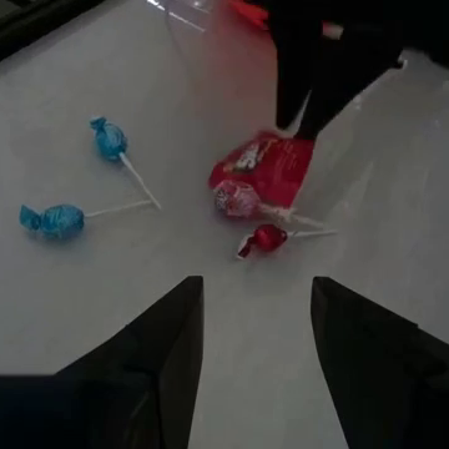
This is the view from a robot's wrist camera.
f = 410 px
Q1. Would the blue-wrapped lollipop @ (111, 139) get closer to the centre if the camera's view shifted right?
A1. No.

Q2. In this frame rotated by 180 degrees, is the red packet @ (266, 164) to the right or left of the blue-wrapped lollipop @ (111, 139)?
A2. Left.

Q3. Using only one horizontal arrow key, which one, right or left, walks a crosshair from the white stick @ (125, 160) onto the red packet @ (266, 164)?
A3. Right.

